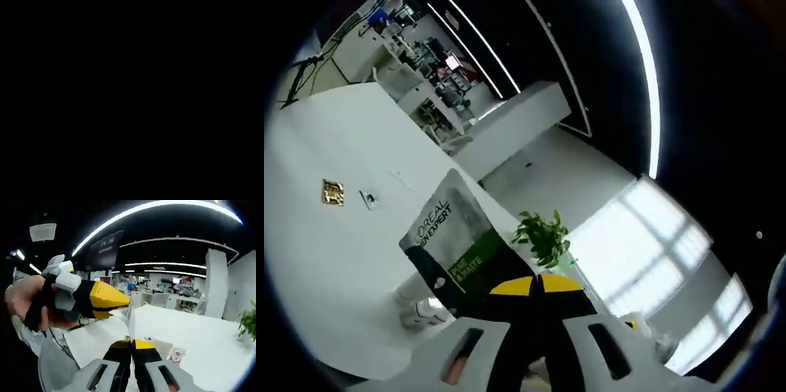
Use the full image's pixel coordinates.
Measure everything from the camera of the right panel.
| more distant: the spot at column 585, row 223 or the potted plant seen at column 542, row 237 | spot at column 585, row 223 |
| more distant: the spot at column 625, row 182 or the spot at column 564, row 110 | spot at column 564, row 110 |
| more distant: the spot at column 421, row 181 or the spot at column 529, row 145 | spot at column 529, row 145 |
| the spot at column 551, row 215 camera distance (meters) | 2.85 |
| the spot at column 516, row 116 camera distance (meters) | 2.85 |
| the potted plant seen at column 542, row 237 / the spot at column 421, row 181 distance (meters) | 0.69 |
